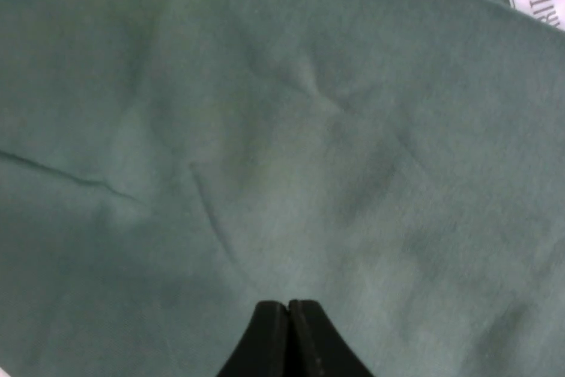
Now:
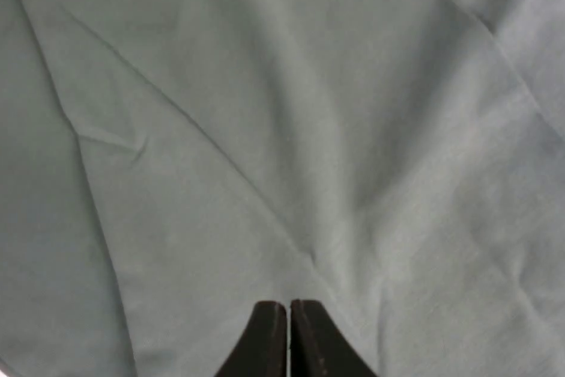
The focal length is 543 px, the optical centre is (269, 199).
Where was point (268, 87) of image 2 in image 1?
out of view
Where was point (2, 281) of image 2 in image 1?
out of view
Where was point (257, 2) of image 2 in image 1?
out of view
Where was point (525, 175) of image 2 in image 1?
out of view
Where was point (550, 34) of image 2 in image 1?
out of view
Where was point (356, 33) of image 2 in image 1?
out of view
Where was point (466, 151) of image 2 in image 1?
out of view
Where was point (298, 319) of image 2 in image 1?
on the gripper
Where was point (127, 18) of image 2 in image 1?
out of view
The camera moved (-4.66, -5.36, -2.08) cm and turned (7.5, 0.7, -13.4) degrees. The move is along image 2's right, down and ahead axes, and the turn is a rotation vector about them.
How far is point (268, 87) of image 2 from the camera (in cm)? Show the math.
Match in image 1: out of view, so can't triangulate
Depth: about 21.5 cm
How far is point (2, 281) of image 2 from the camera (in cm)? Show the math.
Match in image 1: out of view, so can't triangulate
Depth: about 21.8 cm
